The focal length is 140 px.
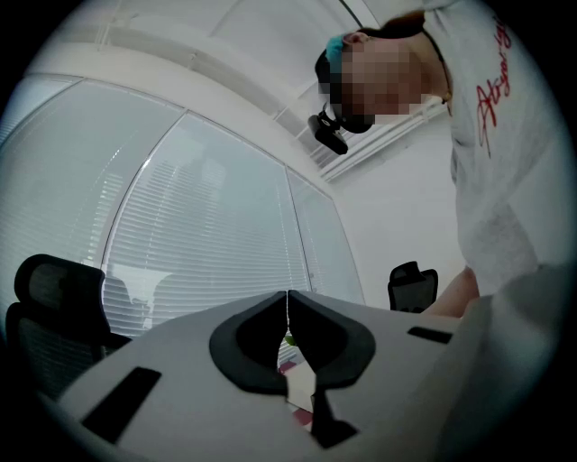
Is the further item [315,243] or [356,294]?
[356,294]

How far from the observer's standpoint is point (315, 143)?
2354 millimetres

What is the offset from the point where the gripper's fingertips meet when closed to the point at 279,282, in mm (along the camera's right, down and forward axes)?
(-55, 264, 656)

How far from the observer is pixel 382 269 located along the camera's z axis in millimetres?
1566

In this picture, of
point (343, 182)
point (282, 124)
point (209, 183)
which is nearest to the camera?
point (209, 183)

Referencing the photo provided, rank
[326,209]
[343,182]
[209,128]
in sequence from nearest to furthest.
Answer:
[209,128]
[326,209]
[343,182]

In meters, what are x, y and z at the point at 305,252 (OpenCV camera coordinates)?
(0.137, 0.183, 1.056)

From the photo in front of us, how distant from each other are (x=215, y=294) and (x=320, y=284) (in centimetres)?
78.8

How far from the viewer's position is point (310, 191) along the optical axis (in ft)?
5.331

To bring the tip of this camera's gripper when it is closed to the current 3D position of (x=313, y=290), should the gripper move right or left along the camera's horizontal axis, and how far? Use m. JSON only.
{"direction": "right", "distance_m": 0.179}

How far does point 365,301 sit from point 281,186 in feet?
5.964

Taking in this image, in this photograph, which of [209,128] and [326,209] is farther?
[326,209]

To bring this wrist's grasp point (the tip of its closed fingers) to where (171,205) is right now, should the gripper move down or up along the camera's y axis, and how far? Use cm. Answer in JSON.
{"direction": "up", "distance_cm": 16.0}

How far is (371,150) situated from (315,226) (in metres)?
1.631

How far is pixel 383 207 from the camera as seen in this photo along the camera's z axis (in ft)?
5.790

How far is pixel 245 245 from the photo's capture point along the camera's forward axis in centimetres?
70.7

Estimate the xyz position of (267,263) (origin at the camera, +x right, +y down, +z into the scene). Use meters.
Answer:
(-0.118, 0.196, 0.763)

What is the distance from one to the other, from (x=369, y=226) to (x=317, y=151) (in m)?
1.596

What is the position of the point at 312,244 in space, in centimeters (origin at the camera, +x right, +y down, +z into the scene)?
(21.6, 14.0, 117.5)

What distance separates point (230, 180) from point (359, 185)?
83.59 inches

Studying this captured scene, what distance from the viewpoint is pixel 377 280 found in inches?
61.79

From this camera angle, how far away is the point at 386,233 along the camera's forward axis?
166.0 centimetres

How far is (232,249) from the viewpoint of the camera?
0.640 meters

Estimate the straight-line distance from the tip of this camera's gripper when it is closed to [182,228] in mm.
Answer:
605

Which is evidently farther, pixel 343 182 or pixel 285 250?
pixel 343 182

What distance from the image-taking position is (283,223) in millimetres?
1015

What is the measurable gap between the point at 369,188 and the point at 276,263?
2041mm
